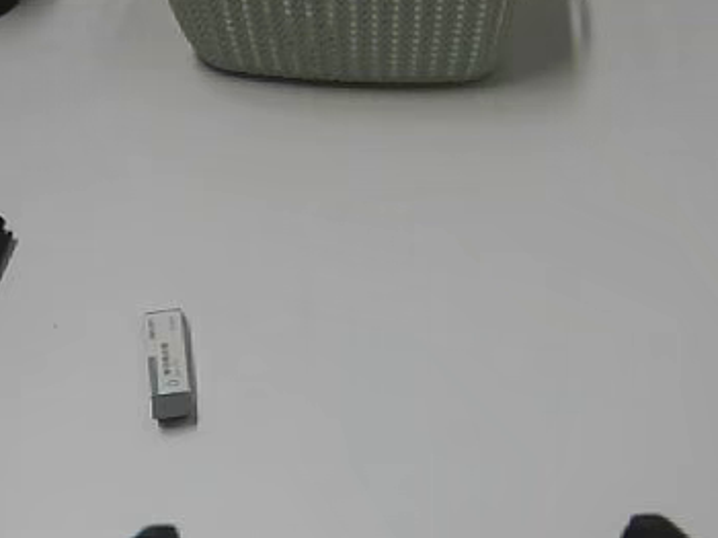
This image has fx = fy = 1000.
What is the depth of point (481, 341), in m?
0.436
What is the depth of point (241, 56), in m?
0.527
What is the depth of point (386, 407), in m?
0.413
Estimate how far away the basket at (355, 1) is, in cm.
50.6
